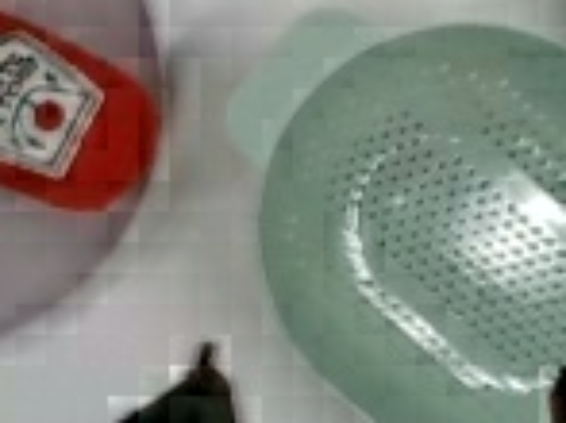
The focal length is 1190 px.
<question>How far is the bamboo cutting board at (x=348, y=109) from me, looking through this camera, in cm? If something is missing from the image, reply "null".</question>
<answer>null</answer>
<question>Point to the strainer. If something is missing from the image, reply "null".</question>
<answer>(x=529, y=271)</answer>
